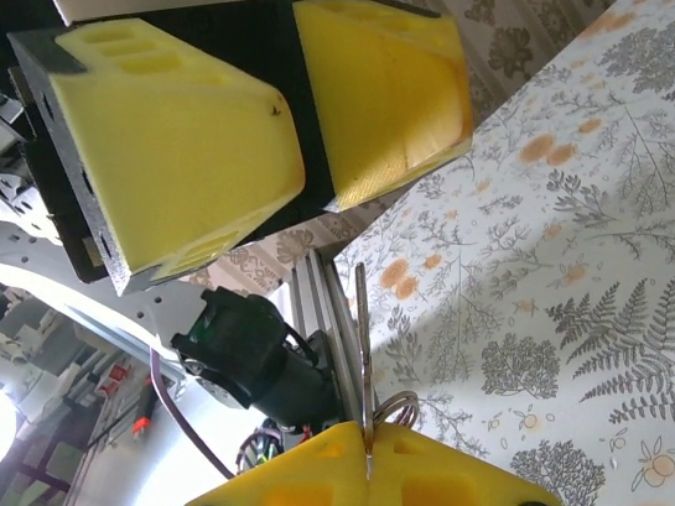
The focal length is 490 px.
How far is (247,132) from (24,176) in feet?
0.751

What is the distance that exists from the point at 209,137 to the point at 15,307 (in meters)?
1.290

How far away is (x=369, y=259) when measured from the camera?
61.0 centimetres

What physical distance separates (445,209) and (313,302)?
0.689 ft

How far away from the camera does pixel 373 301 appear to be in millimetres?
538

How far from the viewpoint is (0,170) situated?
264mm

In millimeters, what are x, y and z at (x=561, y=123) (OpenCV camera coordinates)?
(237, -138, 501)

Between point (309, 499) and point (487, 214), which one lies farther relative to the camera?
point (487, 214)

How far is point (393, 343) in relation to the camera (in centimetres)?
46.4

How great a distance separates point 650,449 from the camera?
0.243m

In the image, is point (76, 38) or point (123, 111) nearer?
point (123, 111)

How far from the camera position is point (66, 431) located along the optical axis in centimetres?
108.0

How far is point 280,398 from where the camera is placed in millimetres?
436

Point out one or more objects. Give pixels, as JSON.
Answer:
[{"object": "key", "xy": [361, 339]}]

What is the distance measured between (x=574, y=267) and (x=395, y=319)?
18.3 centimetres

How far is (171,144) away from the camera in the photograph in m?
0.073

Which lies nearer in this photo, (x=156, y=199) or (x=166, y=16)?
(x=156, y=199)

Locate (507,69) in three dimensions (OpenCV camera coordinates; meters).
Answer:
(0.245, -0.264, 0.688)
